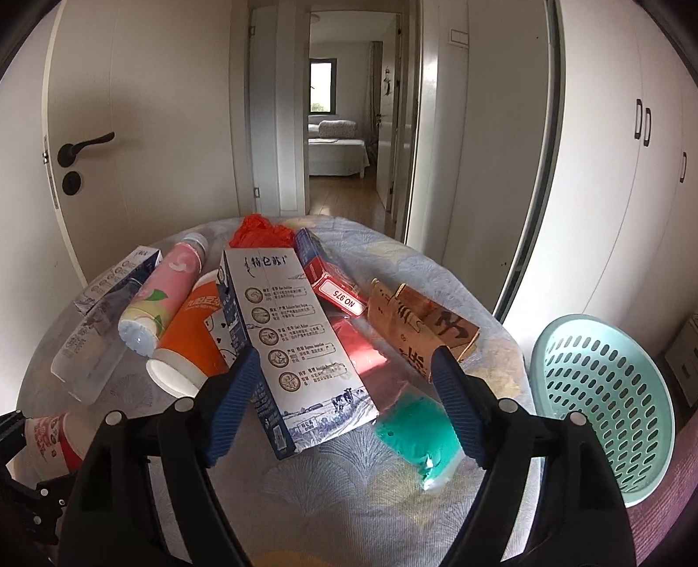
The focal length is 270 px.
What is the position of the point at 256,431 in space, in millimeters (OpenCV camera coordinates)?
(-62, 100, 156)

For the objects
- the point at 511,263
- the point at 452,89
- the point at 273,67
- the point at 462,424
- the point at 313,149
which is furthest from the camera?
the point at 313,149

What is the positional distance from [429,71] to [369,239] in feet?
2.920

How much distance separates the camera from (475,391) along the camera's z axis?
8.0cm

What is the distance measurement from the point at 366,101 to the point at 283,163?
3197 millimetres

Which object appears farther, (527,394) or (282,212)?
(282,212)

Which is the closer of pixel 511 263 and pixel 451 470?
pixel 451 470

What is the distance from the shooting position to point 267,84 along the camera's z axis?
1.717 meters

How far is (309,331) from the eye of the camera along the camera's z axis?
0.158m

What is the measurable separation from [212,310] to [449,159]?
1.073 metres

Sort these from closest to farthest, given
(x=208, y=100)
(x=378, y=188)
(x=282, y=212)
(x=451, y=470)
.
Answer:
1. (x=451, y=470)
2. (x=208, y=100)
3. (x=282, y=212)
4. (x=378, y=188)

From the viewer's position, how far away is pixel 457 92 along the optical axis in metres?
0.800

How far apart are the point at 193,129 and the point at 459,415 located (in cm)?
99.9

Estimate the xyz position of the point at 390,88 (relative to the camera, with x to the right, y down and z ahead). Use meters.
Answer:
(0.400, -1.858, 2.080)

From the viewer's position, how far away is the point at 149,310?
0.600 feet

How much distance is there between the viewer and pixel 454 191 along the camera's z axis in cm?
104.3

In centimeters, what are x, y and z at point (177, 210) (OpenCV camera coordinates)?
(-54.7, -23.1, 71.7)

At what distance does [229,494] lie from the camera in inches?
4.58

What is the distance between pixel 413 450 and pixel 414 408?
27mm

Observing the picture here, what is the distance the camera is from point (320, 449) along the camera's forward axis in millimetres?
149

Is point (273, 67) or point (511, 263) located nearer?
point (511, 263)

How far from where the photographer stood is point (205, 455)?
5.5 centimetres

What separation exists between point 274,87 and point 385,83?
4.010 feet
